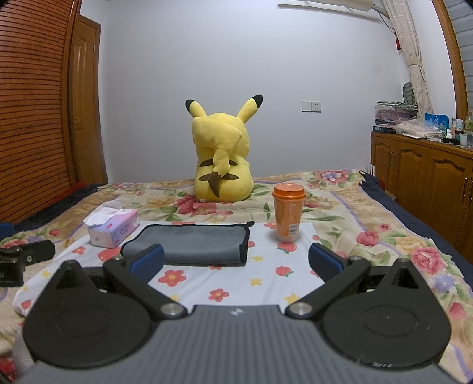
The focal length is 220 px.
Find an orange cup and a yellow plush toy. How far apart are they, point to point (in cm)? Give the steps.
Orange cup: at (289, 195), depth: about 49.8 cm
Yellow plush toy: at (220, 135), depth: about 79.3 cm
Difference in the image plane: about 28.8 cm
Depth difference = 79.3 - 49.8 = 29.5 cm
Total distance = sqrt(difference in the image plane^2 + depth difference^2) = sqrt(28.8^2 + 29.5^2) = 41.2 cm
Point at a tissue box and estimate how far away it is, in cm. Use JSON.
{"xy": [107, 235], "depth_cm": 50.1}
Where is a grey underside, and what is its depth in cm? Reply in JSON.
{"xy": [186, 244], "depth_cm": 52.0}
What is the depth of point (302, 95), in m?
1.69
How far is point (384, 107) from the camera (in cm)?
145.2
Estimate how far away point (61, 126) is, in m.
0.82
